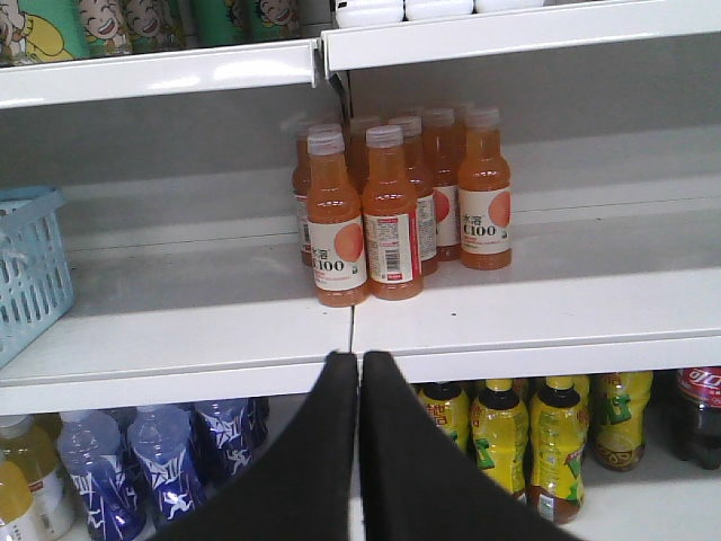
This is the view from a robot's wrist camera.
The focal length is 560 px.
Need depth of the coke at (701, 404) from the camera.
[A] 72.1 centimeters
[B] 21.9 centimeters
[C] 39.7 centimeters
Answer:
[A] 72.1 centimeters
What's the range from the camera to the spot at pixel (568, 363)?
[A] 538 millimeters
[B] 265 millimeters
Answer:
[A] 538 millimeters
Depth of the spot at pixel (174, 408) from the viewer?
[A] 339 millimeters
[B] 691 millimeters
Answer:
[B] 691 millimeters
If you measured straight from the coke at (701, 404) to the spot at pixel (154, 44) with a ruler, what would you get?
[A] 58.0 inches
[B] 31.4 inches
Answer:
[B] 31.4 inches
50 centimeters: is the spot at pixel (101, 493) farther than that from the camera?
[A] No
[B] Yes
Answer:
[B] Yes
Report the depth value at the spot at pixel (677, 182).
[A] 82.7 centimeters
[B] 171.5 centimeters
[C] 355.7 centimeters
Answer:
[A] 82.7 centimeters
